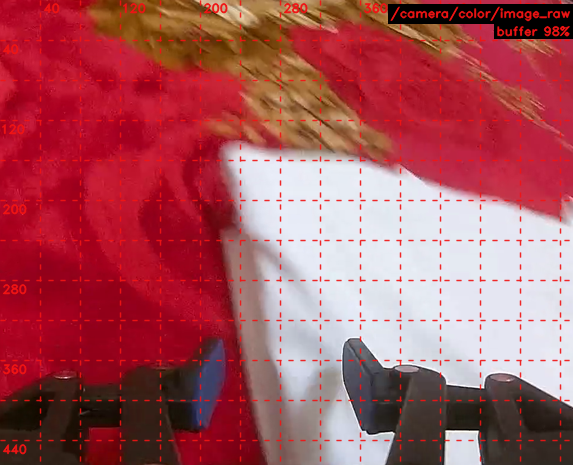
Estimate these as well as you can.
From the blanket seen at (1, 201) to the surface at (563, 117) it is 0.69 m.
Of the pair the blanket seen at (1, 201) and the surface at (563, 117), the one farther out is the surface at (563, 117).
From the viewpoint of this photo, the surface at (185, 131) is 0.27 m away.
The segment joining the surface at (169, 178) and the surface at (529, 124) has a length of 0.45 m.
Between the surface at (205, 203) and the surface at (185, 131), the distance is 0.06 m.
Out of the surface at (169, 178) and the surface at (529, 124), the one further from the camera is the surface at (529, 124).
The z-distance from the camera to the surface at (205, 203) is 0.25 m.
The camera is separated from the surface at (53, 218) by 0.21 m.
